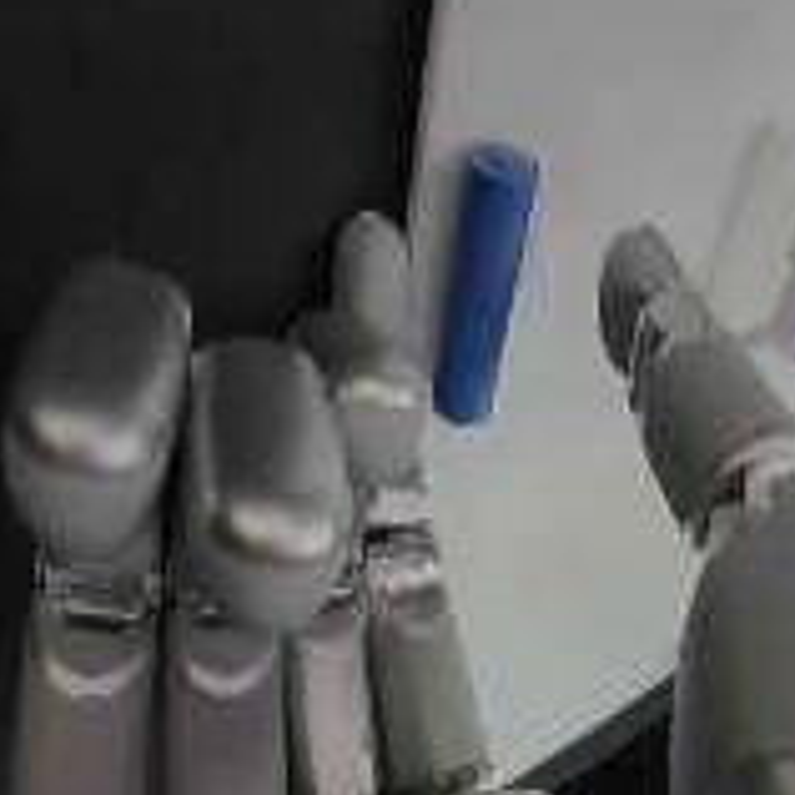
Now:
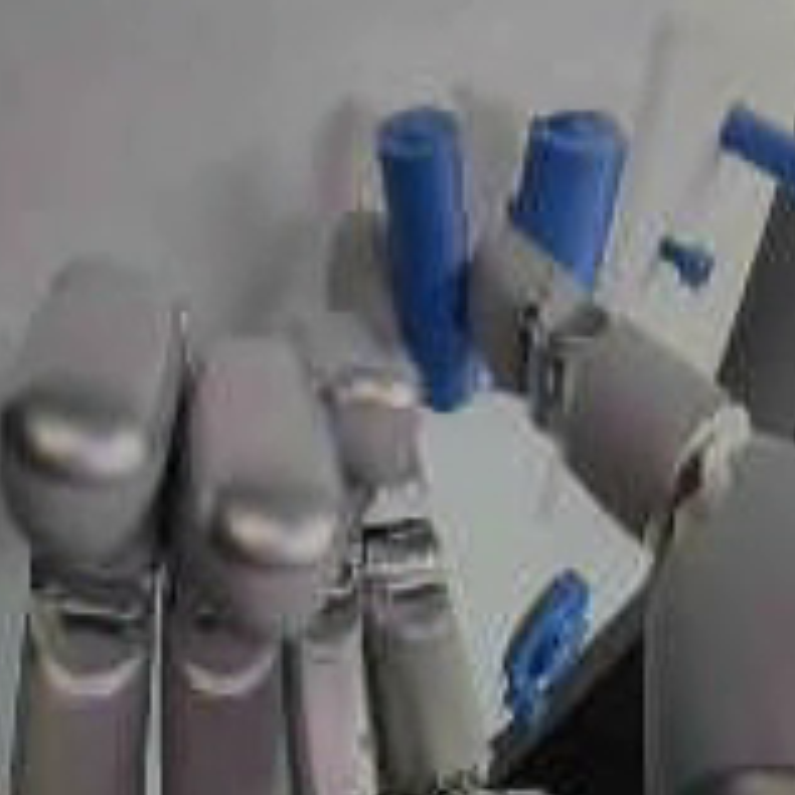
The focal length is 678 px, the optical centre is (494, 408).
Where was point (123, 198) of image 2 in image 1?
[639, 138]
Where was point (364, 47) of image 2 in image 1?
[781, 77]
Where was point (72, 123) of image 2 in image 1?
[631, 75]
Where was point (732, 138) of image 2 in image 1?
out of view
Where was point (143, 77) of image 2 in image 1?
[673, 59]
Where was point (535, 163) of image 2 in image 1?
out of view
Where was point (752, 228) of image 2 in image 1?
out of view
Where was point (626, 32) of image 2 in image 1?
out of view
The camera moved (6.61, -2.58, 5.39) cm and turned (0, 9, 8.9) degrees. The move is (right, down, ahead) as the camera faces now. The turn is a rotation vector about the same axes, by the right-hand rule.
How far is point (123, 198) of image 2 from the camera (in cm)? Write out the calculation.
In image 1: (639, 138)
Lens distortion: too large to triangulate
Depth ≈ 10.5 cm
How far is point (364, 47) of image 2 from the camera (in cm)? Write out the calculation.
In image 1: (781, 77)
Lens distortion: too large to triangulate
Depth ≈ 12.7 cm
